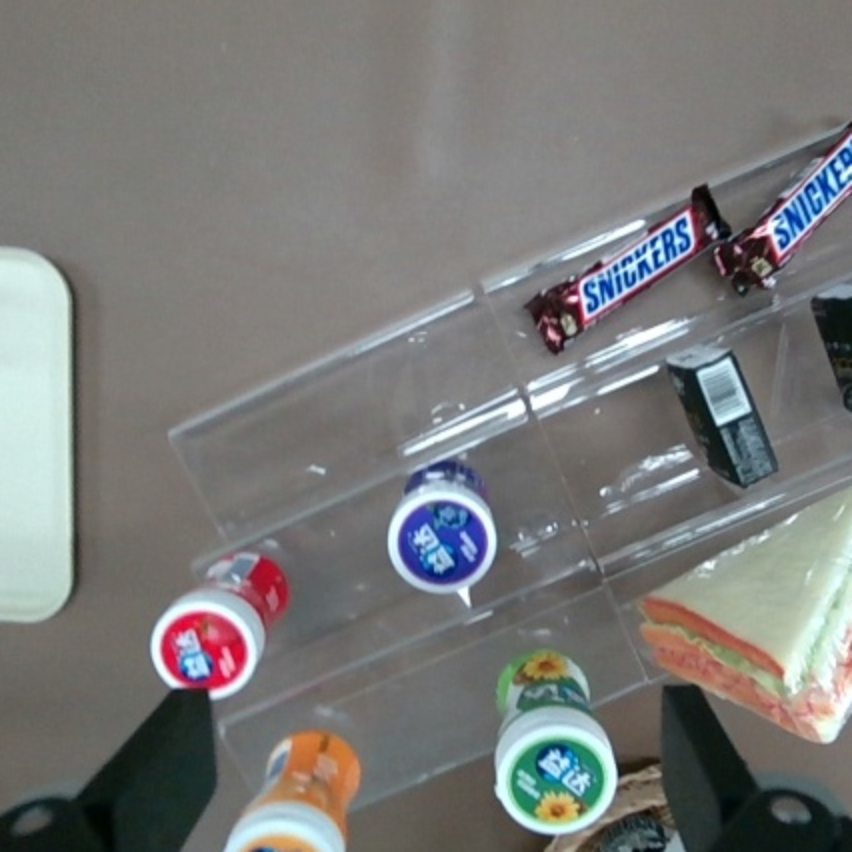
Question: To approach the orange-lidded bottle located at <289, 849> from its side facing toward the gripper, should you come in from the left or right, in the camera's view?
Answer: right

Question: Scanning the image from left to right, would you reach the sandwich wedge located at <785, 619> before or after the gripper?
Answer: after

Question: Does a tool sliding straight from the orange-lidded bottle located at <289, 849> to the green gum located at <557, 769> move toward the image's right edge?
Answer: yes

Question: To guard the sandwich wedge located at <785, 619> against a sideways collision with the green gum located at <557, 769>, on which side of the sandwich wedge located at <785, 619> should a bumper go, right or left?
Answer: left

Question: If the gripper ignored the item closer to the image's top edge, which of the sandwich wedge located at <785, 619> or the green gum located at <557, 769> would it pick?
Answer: the green gum

